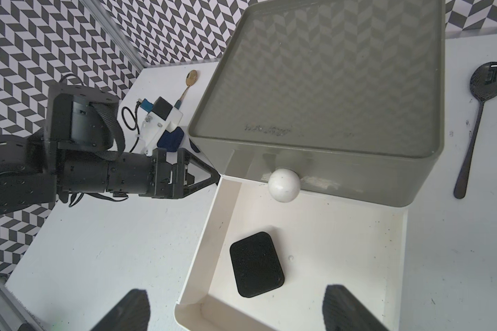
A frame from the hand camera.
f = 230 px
> How wide do my fingers need to spread to hold the white knob?
Roughly 2.7 cm.
> Which of the box at x=342, y=237 and the white knob is at the greater distance from the camera?
The box lies farther out.
